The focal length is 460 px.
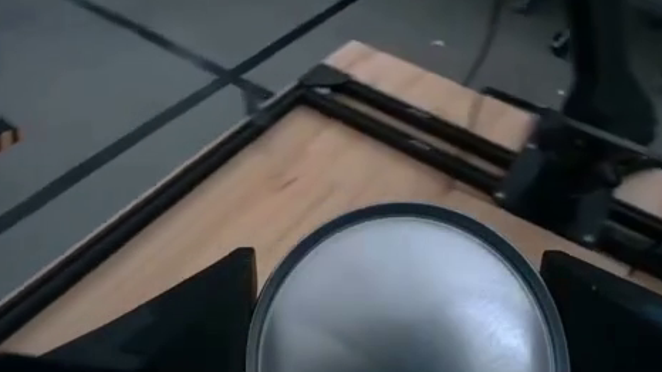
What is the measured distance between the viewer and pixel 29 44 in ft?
7.805

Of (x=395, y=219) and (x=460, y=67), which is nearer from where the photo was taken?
(x=395, y=219)

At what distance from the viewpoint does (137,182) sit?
1.797 meters

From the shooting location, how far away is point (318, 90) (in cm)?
67.5

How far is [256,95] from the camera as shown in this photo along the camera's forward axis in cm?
213.3

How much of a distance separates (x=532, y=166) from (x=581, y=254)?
0.388ft

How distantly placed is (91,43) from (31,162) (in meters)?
0.832

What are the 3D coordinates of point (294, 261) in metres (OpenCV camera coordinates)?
(-0.008, 0.017, 0.105)

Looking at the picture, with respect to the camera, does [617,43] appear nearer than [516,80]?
Yes

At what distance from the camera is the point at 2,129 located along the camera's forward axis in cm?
189.6

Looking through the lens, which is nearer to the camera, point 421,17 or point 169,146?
point 169,146

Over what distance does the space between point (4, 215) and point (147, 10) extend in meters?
1.426

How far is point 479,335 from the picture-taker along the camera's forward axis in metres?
0.096

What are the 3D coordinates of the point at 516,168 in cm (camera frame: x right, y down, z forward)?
(22.9, -2.2, 55.2)

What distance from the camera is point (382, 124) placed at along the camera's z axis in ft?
2.068

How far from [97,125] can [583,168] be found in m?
1.985

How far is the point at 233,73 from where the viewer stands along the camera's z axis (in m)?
2.245
